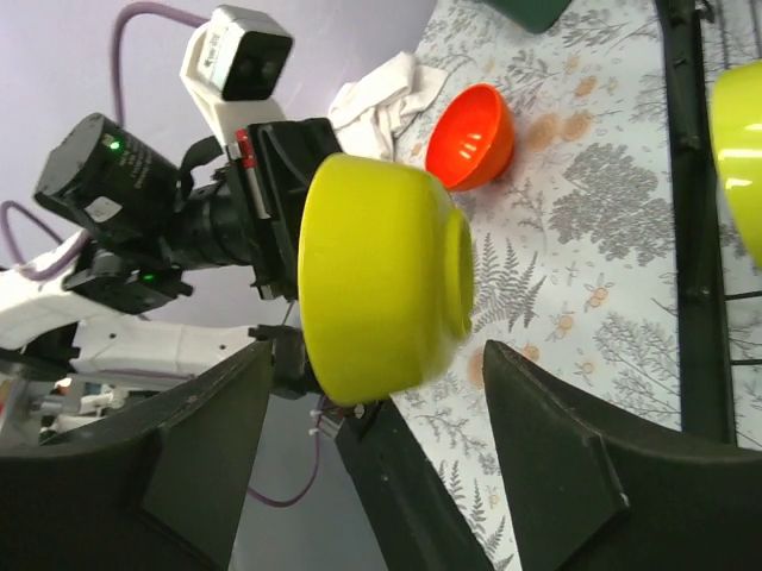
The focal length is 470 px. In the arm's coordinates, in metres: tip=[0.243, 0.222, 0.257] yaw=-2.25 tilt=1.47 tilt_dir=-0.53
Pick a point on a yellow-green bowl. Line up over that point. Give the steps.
Yellow-green bowl: at (385, 240)
Going straight down, the gripper lands at: (726, 441)
Offset right in the image: about 0.008 m (as if seen from straight overhead; perspective puts the point's pixel left of the landing spot)
Offset up in the image: about 0.038 m
Image right, in the arm's axes = (cos(yaw), sin(yaw)) = (cos(-2.25), sin(-2.25)) = (-0.628, -0.778)
Image up, in the arm's axes = (-sin(yaw), cos(yaw)) = (0.778, -0.628)
Move = offset right * image right + offset up * image up = 0.008 * (-0.628, -0.778) + 0.038 * (0.778, -0.628) = (0.025, -0.030) m
New position = tip + move = (0.243, 0.222) + (0.025, -0.030) = (0.268, 0.192) m
Distance to move = sqrt(0.025^2 + (-0.030)^2) = 0.039 m
Lined up before the move (within 0.02 m)? 0.039 >= 0.02, so no
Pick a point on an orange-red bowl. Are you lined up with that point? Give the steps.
Orange-red bowl: at (461, 130)
Going straight down, the gripper lands at: (726, 441)
Offset right in the image: about -0.129 m
Offset up in the image: about 0.348 m
Image right, in the arm's axes = (cos(yaw), sin(yaw)) = (cos(-2.25), sin(-2.25)) = (-0.628, -0.778)
Image up, in the arm's axes = (-sin(yaw), cos(yaw)) = (0.778, -0.628)
Move = offset right * image right + offset up * image up = -0.129 * (-0.628, -0.778) + 0.348 * (0.778, -0.628) = (0.352, -0.118) m
New position = tip + move = (0.243, 0.222) + (0.352, -0.118) = (0.595, 0.104) m
Distance to move = sqrt(0.352^2 + (-0.118)^2) = 0.371 m
Lined up (within 0.02 m)? 0.371 >= 0.02, so no
